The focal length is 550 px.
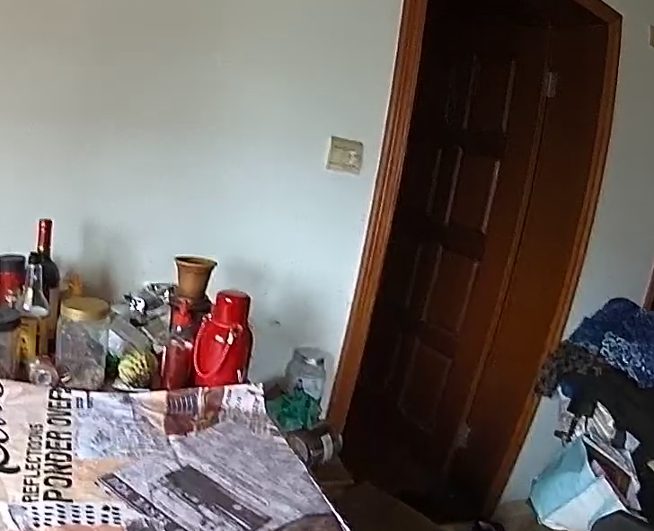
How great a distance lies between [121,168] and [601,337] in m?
1.620

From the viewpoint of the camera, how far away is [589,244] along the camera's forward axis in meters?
1.806

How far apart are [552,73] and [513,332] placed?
3.229 ft

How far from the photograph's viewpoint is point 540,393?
182.7 cm

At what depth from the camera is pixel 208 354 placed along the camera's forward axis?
98.3 centimetres

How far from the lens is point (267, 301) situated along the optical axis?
1.387 m

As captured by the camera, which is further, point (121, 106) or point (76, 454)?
point (121, 106)

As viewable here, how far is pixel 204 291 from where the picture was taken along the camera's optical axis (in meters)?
1.064

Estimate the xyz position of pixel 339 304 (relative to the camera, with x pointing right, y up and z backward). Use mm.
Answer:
(32, -102, -1473)

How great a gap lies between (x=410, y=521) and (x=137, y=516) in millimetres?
775

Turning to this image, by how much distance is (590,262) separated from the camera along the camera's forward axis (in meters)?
1.831

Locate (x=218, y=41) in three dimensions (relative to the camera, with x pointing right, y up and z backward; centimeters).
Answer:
(-22.0, 52.1, -118.0)

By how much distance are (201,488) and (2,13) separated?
1.050 m

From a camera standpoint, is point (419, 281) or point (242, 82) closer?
point (242, 82)

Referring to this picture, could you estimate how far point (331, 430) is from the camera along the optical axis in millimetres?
1329

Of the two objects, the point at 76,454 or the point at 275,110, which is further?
the point at 275,110

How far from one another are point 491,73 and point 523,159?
0.389 metres

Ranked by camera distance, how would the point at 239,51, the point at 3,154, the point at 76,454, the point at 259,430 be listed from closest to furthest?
the point at 76,454
the point at 259,430
the point at 3,154
the point at 239,51

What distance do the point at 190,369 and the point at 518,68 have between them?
1.723m

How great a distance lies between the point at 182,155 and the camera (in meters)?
1.214

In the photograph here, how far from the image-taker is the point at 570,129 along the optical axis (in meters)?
1.810

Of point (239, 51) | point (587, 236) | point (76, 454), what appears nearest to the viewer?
point (76, 454)

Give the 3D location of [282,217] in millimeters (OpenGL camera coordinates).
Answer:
(-106, 117, -1349)
